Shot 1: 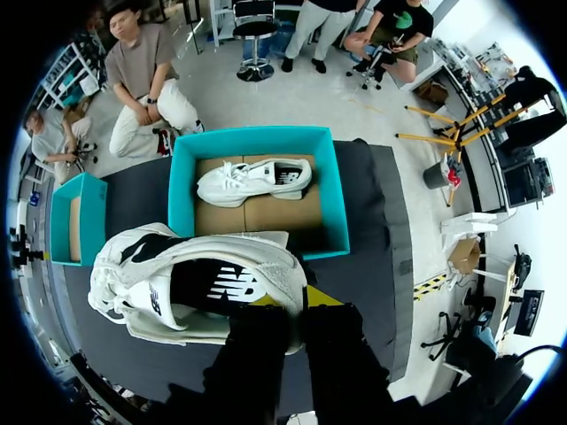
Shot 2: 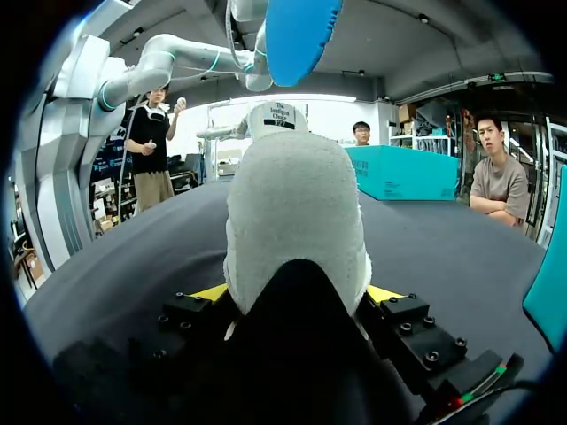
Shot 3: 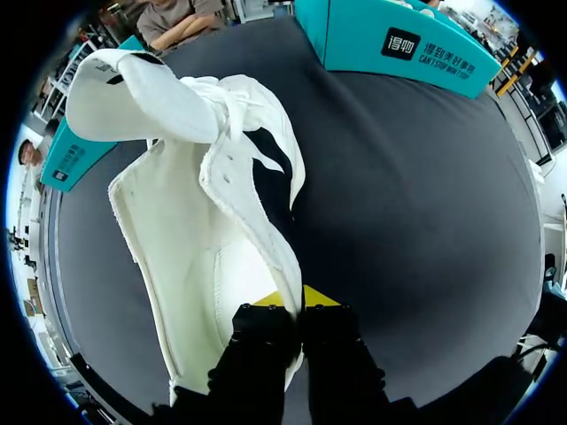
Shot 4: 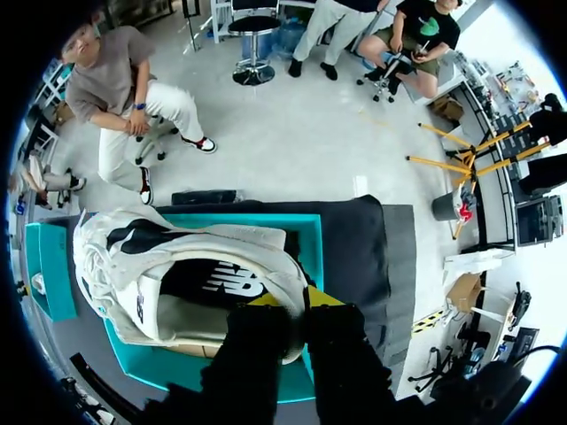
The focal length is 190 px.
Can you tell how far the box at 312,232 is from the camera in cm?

about 23.8 cm

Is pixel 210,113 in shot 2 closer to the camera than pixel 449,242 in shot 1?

nope

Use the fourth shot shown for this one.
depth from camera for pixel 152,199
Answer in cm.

about 99.3 cm

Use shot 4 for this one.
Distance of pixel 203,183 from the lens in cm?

about 107.9 cm

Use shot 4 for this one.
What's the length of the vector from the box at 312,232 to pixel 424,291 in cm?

about 162.2 cm

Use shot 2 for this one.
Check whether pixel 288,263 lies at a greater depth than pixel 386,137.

nope

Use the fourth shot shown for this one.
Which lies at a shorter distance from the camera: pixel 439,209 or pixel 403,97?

pixel 439,209

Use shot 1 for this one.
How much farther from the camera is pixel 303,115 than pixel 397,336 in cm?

about 92.1 cm

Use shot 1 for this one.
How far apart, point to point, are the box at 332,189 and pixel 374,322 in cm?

about 44.7 cm

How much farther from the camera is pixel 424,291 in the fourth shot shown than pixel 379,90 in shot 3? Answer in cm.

106.1 cm

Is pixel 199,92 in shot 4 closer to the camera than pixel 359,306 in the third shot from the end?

nope

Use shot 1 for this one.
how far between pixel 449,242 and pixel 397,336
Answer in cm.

about 153.8 cm

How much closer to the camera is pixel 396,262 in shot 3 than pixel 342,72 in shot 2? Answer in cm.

367.4 cm

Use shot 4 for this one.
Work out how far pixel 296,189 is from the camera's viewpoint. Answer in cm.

about 118.4 cm

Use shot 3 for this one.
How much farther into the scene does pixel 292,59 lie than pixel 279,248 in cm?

about 12.5 cm

